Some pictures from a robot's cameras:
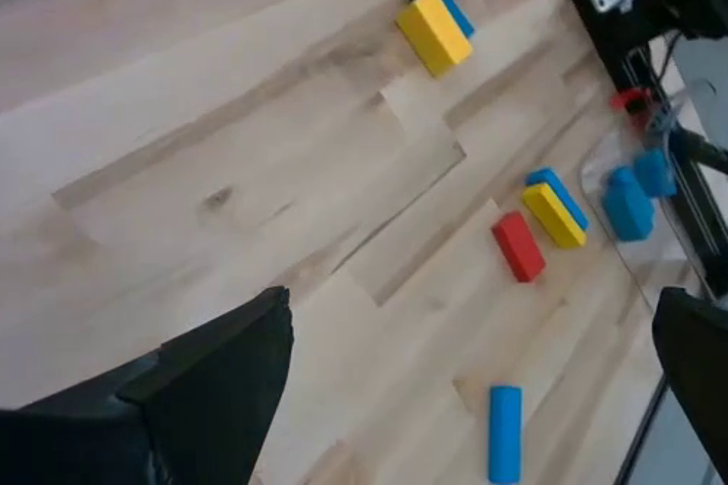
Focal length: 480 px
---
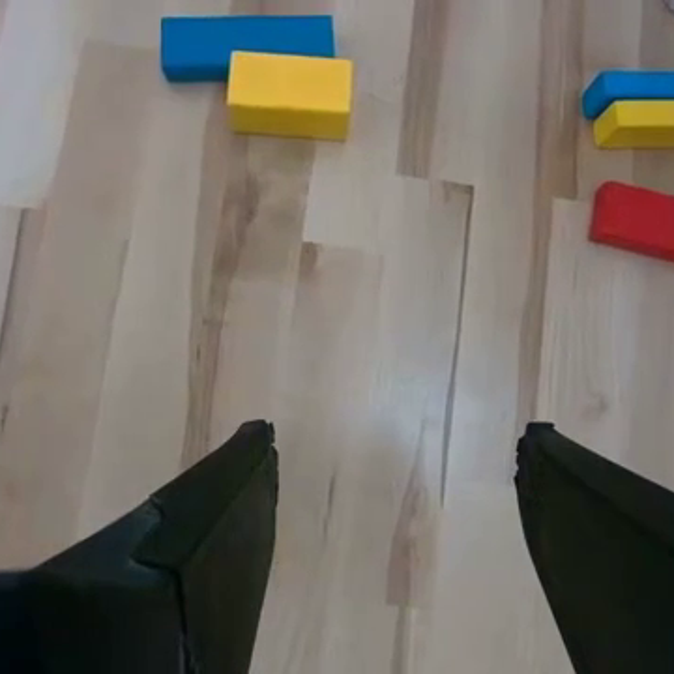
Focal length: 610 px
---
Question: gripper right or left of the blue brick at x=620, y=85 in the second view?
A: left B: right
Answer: A

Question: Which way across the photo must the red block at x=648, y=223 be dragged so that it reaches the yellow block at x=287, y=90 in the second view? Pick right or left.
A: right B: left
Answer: B

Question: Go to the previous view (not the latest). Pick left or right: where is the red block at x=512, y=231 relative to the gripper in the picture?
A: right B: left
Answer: A

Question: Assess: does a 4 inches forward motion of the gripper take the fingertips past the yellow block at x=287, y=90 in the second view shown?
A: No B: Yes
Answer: A

